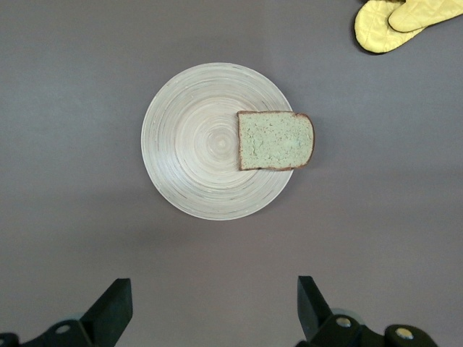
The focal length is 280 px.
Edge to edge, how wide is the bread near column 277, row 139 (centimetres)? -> Just about 13.9 cm.
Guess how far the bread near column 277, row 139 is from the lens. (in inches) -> Roughly 20.5 in from the viewpoint.
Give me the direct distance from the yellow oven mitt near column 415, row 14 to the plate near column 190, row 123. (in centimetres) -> Around 45.7 cm.
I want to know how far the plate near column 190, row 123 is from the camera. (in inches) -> Approximately 21.9 in.
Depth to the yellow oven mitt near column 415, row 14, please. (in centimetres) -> Estimated at 50.2 cm.
